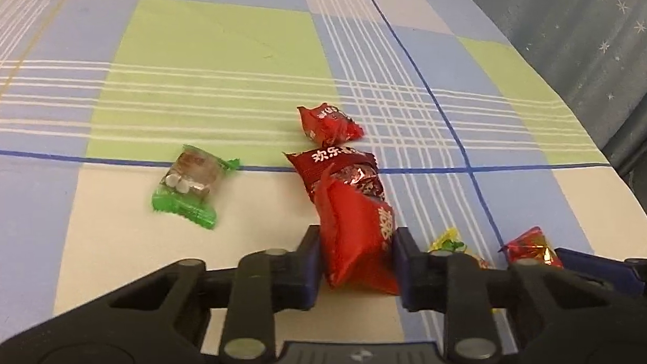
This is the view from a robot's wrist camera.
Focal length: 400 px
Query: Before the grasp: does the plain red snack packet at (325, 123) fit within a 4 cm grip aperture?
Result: yes
